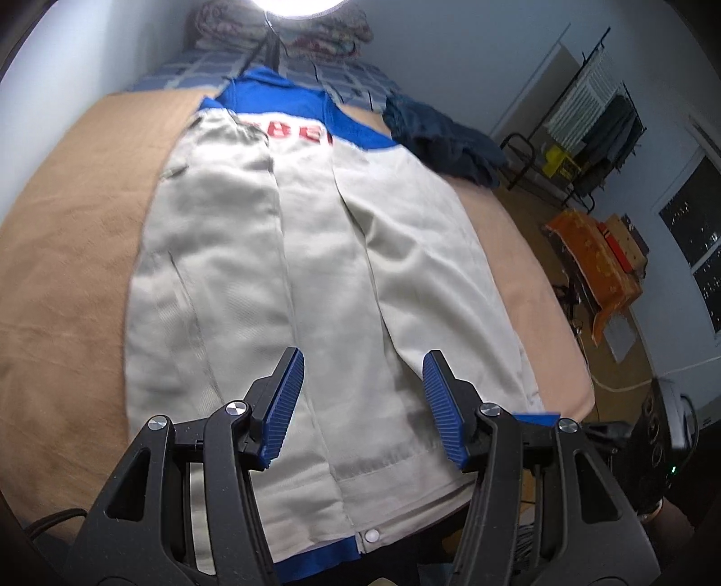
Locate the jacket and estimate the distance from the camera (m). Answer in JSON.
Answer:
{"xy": [315, 252], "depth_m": 0.290}

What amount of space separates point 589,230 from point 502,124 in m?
1.25

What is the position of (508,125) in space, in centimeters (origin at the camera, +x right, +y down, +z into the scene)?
(133.3, -145.5, 194.1)

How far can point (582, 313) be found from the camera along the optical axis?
1327 mm

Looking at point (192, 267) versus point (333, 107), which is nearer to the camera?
point (192, 267)

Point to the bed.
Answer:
[67, 252]

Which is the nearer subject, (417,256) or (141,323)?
(141,323)

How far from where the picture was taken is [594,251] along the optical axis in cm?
130.7

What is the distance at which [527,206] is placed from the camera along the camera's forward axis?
1.81 m

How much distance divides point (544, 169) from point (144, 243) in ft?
8.78

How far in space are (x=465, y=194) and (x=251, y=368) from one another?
0.56m

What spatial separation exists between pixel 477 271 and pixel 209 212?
0.36m

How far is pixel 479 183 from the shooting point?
23.86 inches

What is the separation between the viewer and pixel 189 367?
0.17 metres

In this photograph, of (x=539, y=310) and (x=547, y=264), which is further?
(x=547, y=264)

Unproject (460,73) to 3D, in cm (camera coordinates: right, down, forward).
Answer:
(73.6, -158.6, 150.4)

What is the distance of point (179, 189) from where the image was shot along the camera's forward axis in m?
0.24

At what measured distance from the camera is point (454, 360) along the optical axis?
28.1 cm

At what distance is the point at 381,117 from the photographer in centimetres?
64.2
